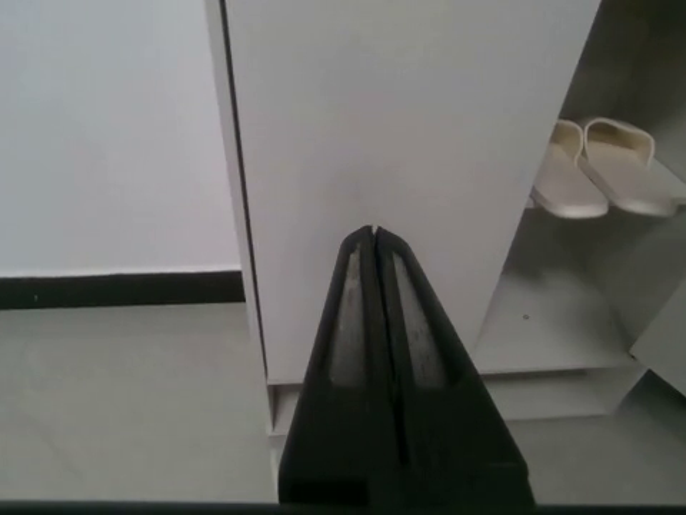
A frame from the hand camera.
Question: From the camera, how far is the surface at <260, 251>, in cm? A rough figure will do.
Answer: 37 centimetres, roughly.

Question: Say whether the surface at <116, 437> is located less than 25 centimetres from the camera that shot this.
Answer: no

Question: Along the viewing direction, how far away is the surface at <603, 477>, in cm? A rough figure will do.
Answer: It's about 59 centimetres away.

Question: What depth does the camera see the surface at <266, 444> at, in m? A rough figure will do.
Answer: 0.59 metres or so.

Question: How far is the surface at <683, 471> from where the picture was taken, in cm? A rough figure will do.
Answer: Approximately 60 centimetres.

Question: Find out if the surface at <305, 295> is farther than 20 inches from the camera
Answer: no

